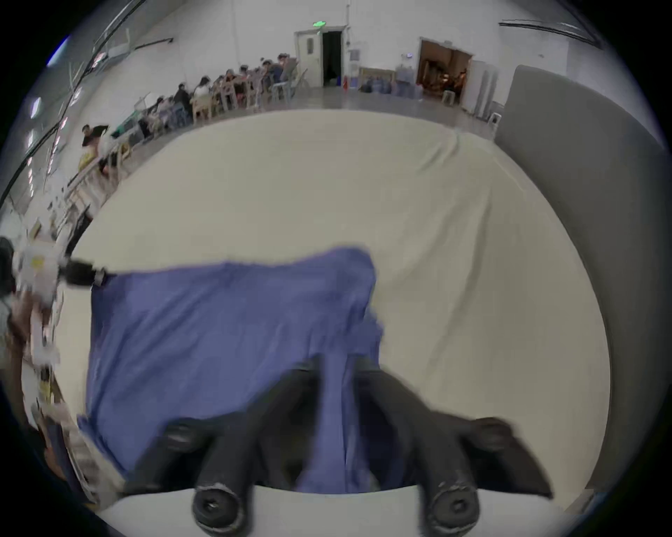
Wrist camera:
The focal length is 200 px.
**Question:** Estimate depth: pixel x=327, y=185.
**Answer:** 38 centimetres

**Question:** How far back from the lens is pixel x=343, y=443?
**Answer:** 15 centimetres

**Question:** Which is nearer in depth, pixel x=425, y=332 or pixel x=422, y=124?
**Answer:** pixel x=425, y=332

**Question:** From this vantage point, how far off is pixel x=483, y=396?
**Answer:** 16 centimetres

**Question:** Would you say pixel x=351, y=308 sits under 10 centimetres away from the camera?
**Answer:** nope

